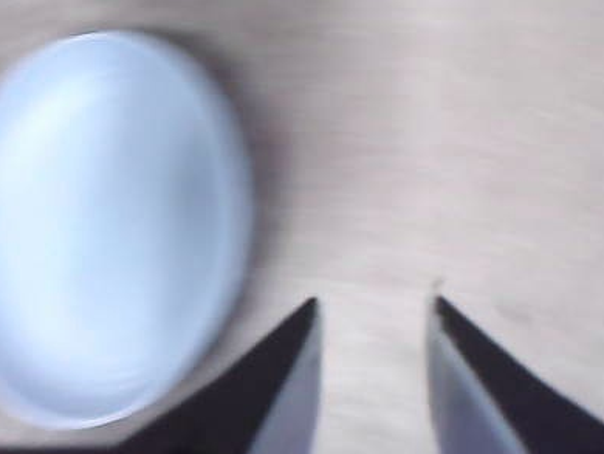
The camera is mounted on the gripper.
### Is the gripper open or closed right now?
Open

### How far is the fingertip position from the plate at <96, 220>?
29.2 cm

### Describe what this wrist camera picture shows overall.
A pale, bluish-white oval dish, like a plate or shallow bowl, sits on a light wood-like surface at the left of the view. Two dark gripper fingers reach in from the bottom, with a gap between them. The picture is quite blurry.

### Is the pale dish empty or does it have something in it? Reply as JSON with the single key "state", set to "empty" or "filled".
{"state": "empty"}

